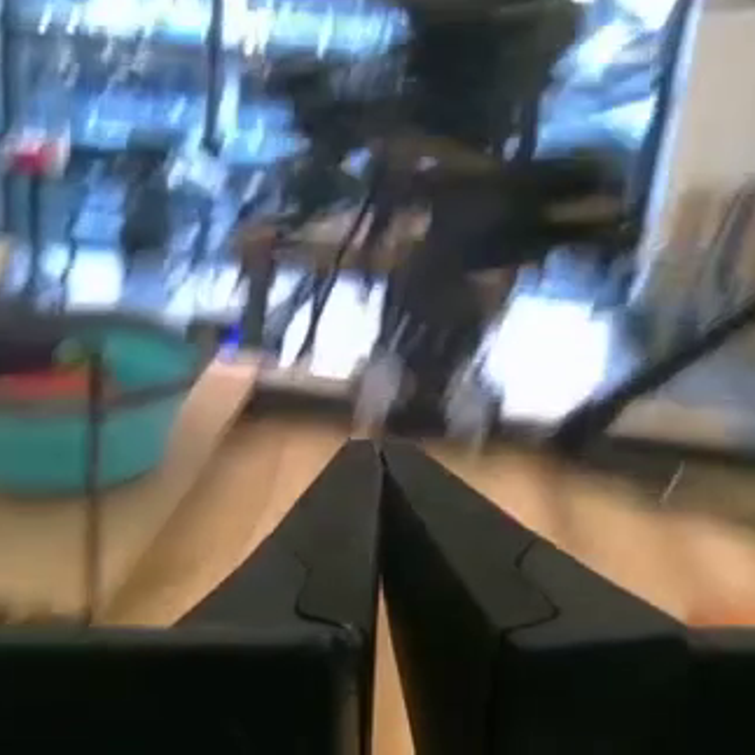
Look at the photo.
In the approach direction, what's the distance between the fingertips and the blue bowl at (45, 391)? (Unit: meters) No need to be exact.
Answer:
0.27
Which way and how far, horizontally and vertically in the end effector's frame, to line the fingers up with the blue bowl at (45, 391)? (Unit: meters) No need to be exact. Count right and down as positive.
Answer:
-0.16, 0.11
